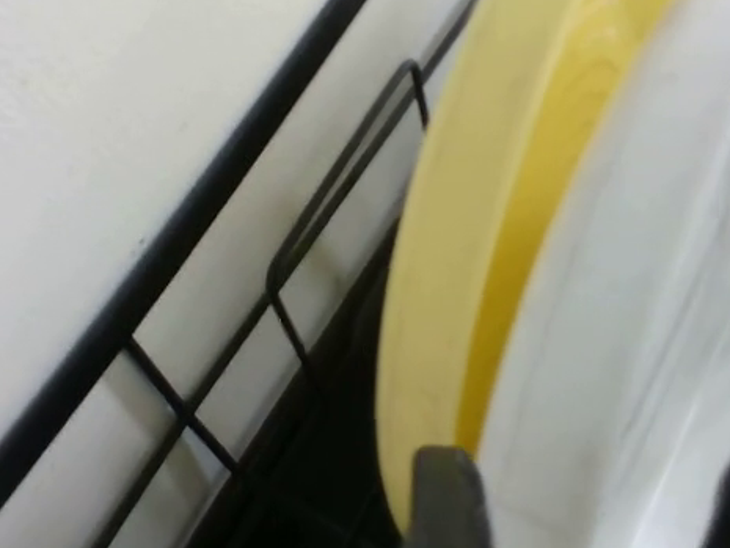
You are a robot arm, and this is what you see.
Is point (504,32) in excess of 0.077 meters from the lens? yes
